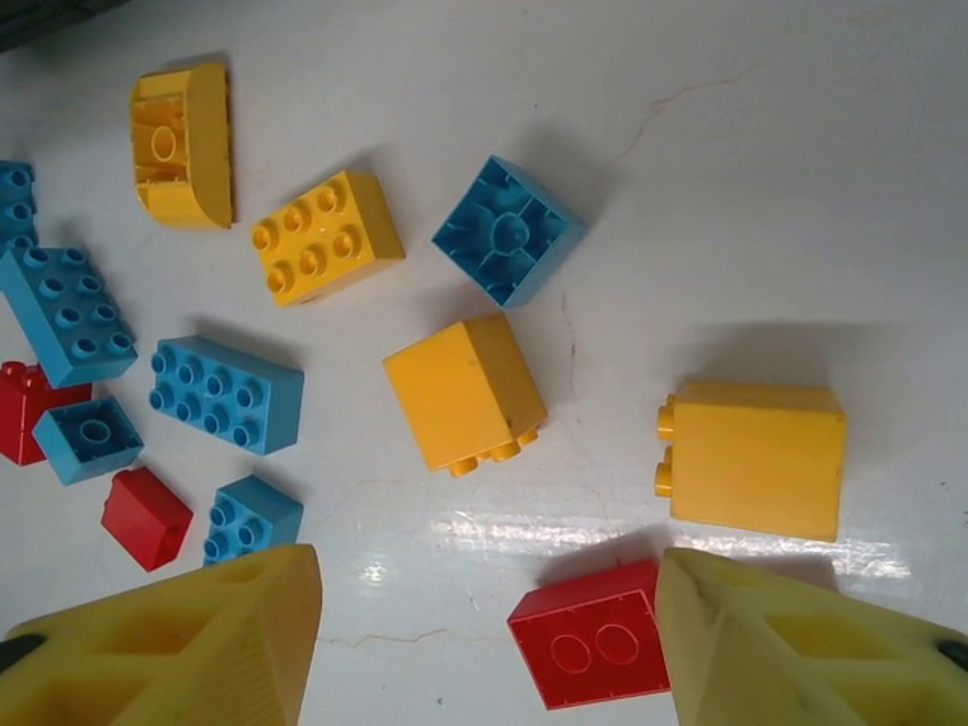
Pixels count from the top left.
Moving the blue lego at pixel column 239, row 397 only sideways to close the gap with the yellow lego at pixel column 465, row 389, does it go right or left?
right
Starting above the blue lego at pixel column 239, row 397, does the gripper need to move right in the image to reach the blue square brick at pixel column 505, row 233?
yes
